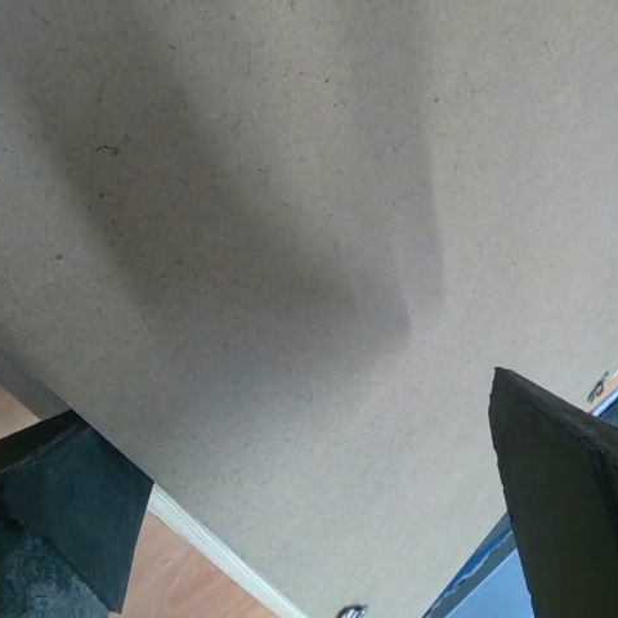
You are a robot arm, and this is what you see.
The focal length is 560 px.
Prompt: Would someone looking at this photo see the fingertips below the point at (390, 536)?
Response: No.

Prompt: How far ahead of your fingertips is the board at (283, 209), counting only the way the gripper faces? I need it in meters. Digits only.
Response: 0.020

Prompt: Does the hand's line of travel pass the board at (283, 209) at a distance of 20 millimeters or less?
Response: No.

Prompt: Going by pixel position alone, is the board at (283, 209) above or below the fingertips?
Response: Above.

